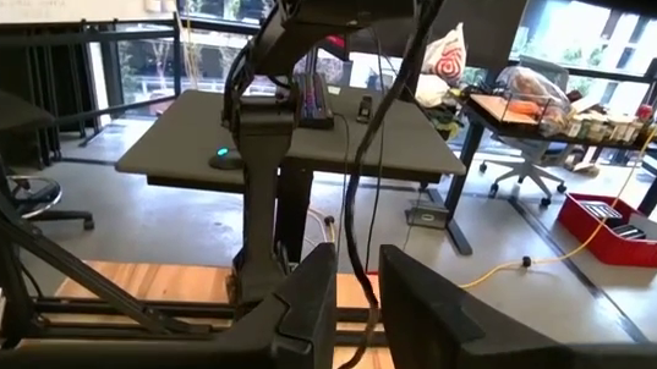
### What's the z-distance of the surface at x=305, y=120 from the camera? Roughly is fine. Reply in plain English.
I'd estimate 96 cm.

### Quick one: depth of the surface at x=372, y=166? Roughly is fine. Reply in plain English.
Somewhere near 87 cm.

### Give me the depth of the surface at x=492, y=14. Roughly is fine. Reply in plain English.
Approximately 296 cm.

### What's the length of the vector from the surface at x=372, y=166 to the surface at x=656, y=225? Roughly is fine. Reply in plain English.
262 cm

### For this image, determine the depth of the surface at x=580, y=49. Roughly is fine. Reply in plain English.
337 cm, roughly.

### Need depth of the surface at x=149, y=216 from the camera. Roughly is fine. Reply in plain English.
Somewhere near 221 cm.

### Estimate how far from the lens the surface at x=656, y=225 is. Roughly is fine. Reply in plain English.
Its depth is about 253 cm.

